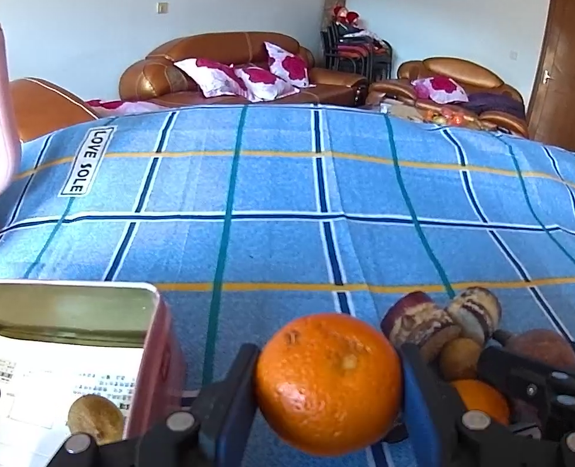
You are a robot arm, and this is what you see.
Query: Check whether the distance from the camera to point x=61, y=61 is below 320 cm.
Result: Yes
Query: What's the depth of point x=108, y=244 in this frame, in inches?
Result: 10.0 in
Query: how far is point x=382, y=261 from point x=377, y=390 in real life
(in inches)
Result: 6.6 in
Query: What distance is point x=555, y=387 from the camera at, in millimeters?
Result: 94 mm
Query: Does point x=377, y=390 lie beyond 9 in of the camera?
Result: No
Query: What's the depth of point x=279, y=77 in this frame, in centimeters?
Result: 266.6 cm
